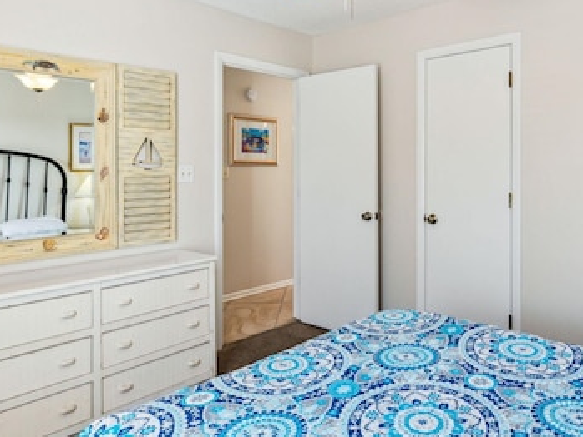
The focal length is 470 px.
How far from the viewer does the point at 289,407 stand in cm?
138

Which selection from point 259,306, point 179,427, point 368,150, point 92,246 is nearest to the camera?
point 179,427

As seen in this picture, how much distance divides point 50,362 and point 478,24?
115 inches

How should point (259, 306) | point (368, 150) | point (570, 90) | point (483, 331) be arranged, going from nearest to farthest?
1. point (483, 331)
2. point (570, 90)
3. point (368, 150)
4. point (259, 306)

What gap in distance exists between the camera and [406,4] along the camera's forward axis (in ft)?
9.88

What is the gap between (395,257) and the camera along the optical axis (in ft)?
11.2

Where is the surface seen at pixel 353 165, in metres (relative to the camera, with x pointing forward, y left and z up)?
(3.49, -0.47, 0.40)

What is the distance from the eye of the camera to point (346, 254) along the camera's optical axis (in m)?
3.60

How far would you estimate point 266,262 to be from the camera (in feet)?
16.4

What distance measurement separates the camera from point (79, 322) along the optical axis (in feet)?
7.91

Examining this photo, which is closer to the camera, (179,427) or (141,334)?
(179,427)

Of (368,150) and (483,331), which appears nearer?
(483,331)

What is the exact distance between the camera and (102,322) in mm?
2485

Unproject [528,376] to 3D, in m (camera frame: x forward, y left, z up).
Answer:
(1.49, -0.77, -0.51)

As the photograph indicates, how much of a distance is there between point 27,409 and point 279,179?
10.4ft

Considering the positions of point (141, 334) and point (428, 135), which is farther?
point (428, 135)

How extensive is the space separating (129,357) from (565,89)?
2.73 metres

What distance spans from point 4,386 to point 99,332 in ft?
1.31

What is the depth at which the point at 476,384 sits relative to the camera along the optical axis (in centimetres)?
145

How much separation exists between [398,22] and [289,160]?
217cm

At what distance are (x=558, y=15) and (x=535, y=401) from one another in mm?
2137

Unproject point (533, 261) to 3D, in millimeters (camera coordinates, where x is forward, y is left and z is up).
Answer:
(2637, -1423, -250)

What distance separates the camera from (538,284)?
263 cm
